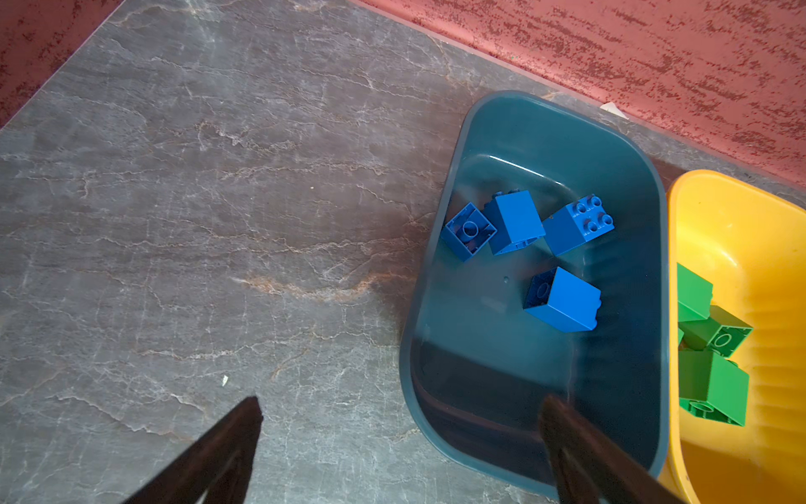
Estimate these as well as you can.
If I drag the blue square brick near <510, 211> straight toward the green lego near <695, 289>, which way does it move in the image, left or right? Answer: right
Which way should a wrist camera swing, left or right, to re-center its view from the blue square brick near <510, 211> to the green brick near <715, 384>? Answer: right
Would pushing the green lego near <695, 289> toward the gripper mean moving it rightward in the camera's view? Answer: no
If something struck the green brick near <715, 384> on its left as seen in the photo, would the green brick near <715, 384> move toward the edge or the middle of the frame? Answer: the edge
